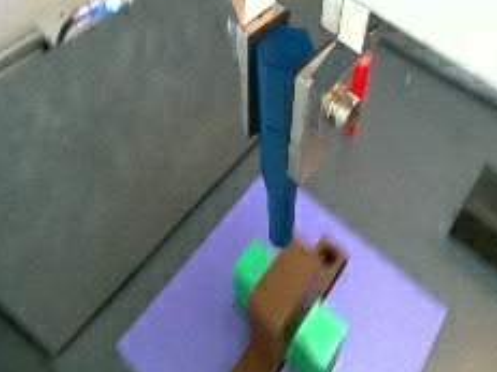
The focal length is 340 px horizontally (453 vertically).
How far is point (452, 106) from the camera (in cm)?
55.2
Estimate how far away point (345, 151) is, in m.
0.510
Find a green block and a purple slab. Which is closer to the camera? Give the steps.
Green block: at (313, 351), depth: about 26.1 cm
Purple slab: at (190, 336), depth: about 32.4 cm
Compare the depths: 26.1 < 32.4
Closer to the camera: green block
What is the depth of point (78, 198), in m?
0.379
